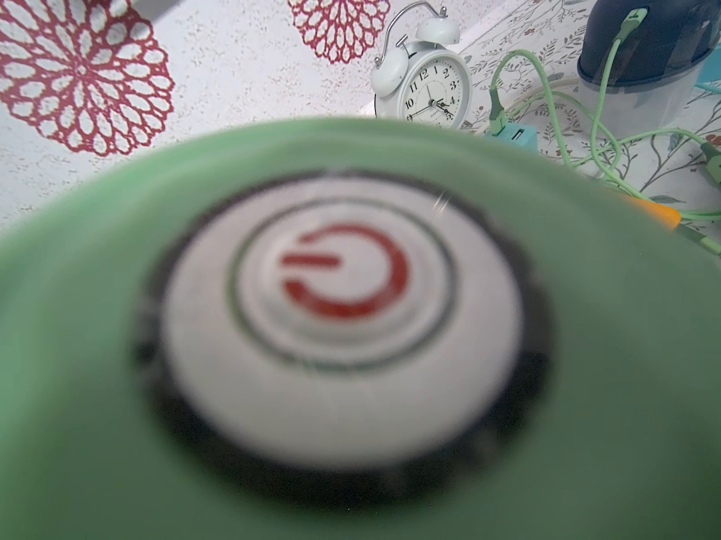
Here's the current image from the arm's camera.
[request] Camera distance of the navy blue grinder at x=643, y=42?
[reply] approximately 24.9 cm
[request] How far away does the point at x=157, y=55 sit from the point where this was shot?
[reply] approximately 39.0 cm
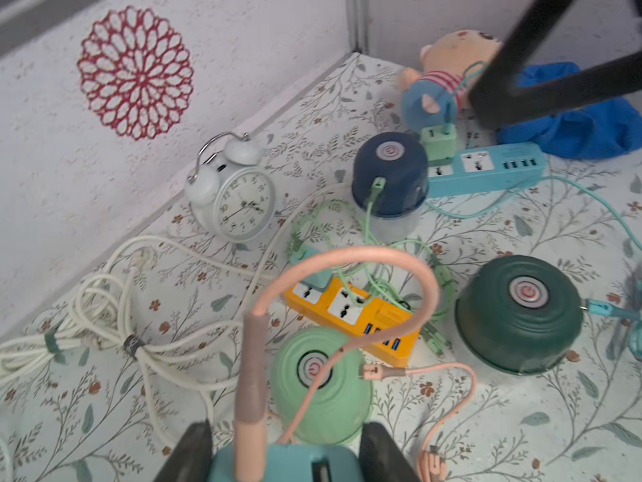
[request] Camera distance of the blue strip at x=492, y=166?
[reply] approximately 46.4 cm
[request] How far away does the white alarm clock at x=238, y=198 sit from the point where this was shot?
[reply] approximately 42.1 cm
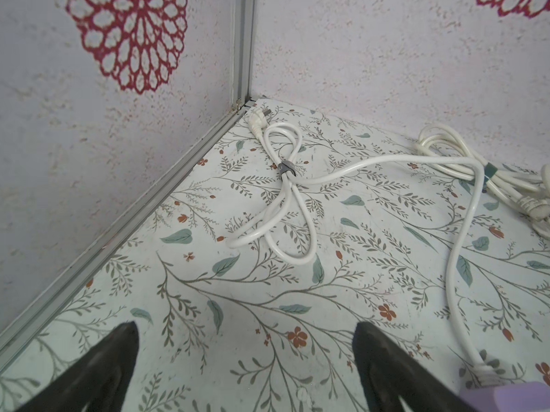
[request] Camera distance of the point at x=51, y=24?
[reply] approximately 17.4 cm
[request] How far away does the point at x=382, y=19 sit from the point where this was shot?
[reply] approximately 37.9 cm
